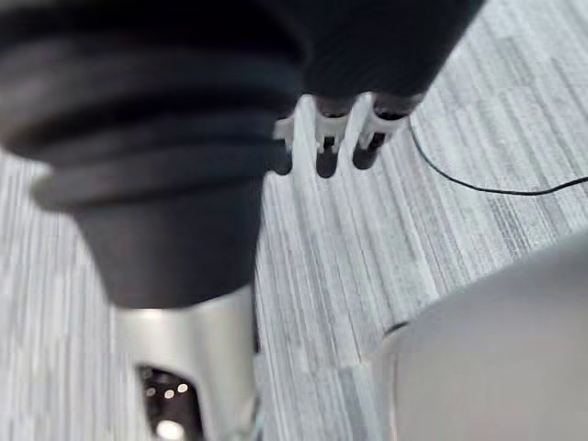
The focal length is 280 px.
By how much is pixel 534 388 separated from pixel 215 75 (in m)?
0.200

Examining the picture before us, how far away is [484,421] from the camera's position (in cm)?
16.5

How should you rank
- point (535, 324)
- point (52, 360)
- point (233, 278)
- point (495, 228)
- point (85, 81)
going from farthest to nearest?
point (52, 360), point (495, 228), point (535, 324), point (233, 278), point (85, 81)

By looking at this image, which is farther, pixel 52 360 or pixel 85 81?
pixel 52 360

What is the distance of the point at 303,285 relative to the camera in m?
0.667

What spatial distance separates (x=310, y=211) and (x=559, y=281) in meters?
0.565

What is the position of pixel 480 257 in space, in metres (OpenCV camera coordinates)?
(0.409, 0.056, 0.585)

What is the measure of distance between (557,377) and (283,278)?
0.575 meters

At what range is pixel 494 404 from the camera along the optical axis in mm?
161

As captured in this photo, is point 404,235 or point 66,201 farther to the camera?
point 404,235

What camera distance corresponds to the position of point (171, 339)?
80mm

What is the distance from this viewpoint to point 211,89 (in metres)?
0.068

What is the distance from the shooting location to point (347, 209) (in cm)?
68.7

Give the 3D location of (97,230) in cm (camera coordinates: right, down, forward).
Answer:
(-5.2, 0.0, 7.6)

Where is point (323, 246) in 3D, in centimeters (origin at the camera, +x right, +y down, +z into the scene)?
(9.1, 3.8, 67.8)

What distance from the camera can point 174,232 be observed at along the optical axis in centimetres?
7.6

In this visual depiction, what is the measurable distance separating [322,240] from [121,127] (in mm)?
630

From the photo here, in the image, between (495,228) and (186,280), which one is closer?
(186,280)

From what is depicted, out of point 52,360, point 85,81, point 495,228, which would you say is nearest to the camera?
point 85,81

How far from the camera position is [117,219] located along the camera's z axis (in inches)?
2.92

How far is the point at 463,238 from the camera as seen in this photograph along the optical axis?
0.607m

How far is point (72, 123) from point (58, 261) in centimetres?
98.8

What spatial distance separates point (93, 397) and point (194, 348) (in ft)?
2.872
